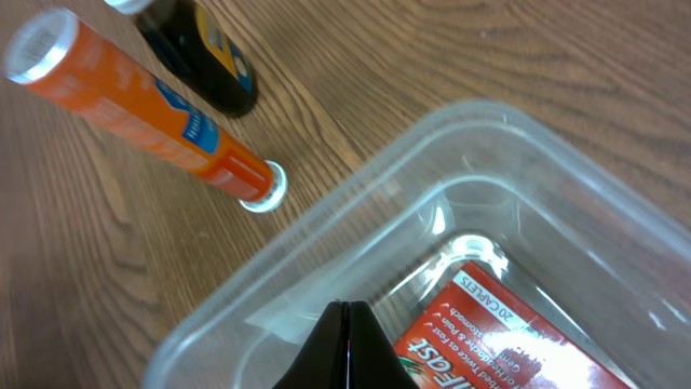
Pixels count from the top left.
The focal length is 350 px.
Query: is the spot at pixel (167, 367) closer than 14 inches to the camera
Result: Yes
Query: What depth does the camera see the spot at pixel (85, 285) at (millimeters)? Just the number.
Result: 255
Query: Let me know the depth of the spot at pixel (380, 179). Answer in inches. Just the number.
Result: 8.2
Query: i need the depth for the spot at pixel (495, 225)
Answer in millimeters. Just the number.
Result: 179
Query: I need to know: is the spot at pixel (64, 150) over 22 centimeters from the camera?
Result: Yes
